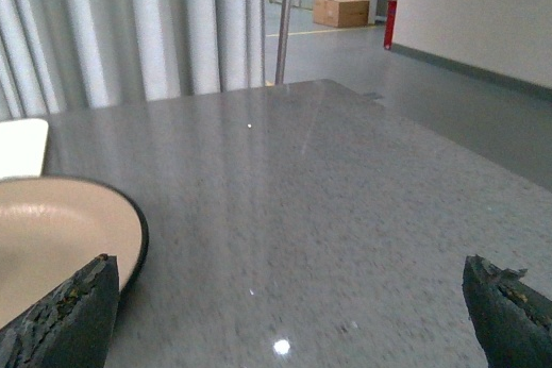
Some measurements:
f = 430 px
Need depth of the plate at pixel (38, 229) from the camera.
329 millimeters.
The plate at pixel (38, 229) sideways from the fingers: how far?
172 millimeters to the left.
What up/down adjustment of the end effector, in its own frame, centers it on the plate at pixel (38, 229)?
133 millimeters down.
